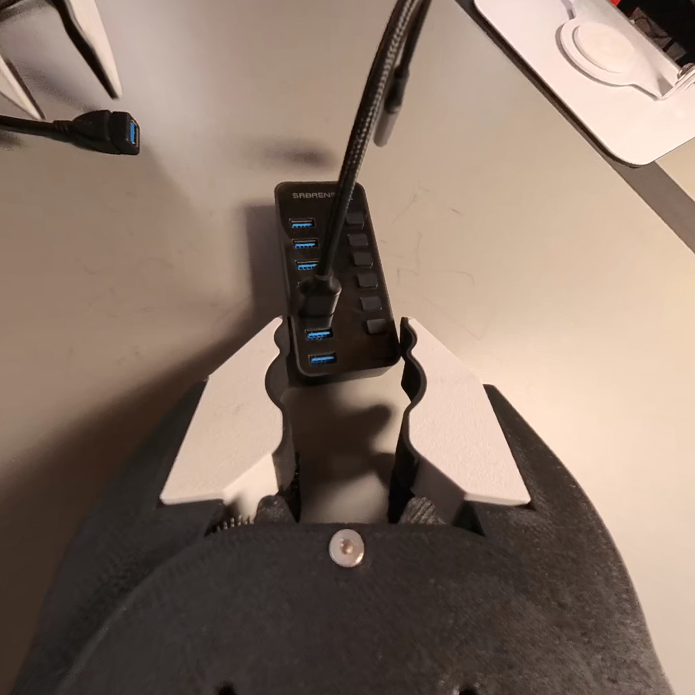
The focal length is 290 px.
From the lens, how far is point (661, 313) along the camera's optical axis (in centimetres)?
20.3

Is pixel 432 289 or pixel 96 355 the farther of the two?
pixel 432 289

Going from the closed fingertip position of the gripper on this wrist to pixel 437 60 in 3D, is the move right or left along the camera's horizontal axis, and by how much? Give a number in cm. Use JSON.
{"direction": "right", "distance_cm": 7.6}

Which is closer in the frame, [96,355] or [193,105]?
[96,355]

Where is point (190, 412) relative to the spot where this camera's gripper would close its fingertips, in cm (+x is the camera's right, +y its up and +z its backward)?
(-4.3, -3.2, 7.2)

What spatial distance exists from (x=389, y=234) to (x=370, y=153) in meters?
0.07

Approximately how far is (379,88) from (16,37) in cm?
27.2

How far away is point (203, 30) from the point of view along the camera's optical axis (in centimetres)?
21.0

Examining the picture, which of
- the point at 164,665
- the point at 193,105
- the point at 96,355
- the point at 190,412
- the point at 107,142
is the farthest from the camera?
the point at 193,105

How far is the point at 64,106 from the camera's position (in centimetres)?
17.4

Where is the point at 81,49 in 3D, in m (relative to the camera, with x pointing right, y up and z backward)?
(-0.133, 0.150, -0.146)

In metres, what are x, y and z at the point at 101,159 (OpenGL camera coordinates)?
(-0.142, 0.109, -0.169)

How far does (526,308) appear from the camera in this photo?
0.19m

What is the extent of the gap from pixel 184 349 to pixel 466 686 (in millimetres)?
152

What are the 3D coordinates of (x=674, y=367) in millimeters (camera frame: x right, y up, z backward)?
(215, -13, -192)

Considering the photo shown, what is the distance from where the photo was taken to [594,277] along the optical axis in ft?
0.67

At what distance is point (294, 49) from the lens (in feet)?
0.72

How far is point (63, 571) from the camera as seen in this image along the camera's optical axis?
5.0 centimetres

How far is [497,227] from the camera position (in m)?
0.20

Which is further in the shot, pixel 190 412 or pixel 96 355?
pixel 96 355

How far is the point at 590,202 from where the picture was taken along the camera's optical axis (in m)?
0.22

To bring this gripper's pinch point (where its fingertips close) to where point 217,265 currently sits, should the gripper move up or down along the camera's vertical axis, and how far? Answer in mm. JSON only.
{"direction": "up", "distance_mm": 32}

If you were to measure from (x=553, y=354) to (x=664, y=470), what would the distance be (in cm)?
8.8

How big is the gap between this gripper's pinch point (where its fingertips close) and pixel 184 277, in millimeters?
90

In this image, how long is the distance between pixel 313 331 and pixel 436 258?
0.337 ft

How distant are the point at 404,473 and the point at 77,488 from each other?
140 millimetres

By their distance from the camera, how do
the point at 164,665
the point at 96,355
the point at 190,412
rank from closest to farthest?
the point at 164,665, the point at 190,412, the point at 96,355
